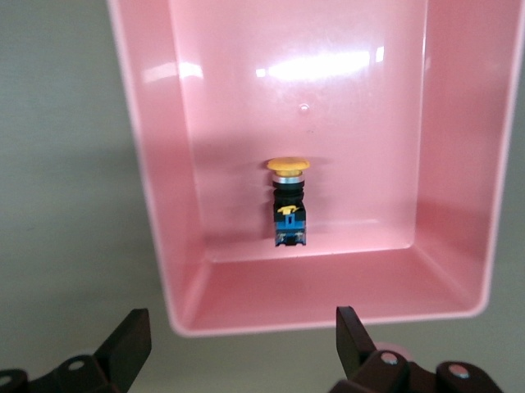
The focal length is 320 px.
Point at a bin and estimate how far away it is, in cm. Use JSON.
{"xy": [157, 205], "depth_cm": 22.4}
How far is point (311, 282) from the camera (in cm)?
29.5
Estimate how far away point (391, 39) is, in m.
0.275
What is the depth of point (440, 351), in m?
0.376
